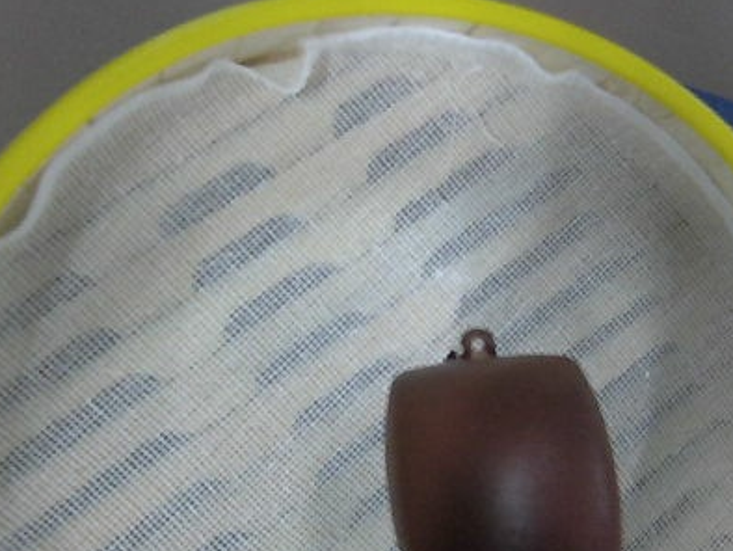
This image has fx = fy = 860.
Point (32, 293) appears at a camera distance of 193 mm.
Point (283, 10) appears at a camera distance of 194 mm.
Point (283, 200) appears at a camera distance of 211 mm.
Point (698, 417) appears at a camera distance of 229 mm.
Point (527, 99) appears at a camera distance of 217 mm.
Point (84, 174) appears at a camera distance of 191 mm.
